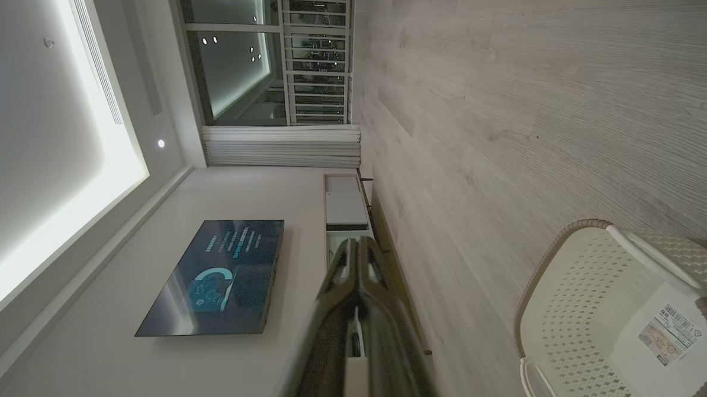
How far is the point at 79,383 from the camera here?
147.4 cm

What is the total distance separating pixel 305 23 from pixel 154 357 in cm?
392.8

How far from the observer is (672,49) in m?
0.40

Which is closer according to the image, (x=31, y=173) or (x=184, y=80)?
(x=31, y=173)

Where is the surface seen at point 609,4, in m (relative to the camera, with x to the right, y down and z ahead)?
(0.444, -0.338, 0.490)

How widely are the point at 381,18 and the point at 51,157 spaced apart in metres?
2.89

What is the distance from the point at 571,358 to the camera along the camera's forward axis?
49.3 cm

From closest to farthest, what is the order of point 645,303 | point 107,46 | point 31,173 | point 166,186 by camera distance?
point 645,303
point 31,173
point 107,46
point 166,186

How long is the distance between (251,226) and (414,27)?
1.99 meters

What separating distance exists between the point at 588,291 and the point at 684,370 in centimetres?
14.7

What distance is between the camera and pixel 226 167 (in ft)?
13.03

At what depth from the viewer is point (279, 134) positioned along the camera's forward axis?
12.878ft

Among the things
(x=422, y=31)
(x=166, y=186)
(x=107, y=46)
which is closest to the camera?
(x=422, y=31)

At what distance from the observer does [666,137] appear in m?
0.41

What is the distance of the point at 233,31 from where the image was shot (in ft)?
12.95

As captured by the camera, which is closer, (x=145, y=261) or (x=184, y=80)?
(x=145, y=261)

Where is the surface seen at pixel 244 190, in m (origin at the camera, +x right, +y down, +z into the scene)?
(-1.245, -0.083, 3.400)

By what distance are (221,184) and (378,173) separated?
1976 millimetres

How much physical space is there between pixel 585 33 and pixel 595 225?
1.330ft

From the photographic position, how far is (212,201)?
124.76 inches

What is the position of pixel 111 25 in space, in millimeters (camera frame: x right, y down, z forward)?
(-2450, -1754, 2917)

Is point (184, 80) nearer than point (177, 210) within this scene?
No

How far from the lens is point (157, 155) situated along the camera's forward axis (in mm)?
3414
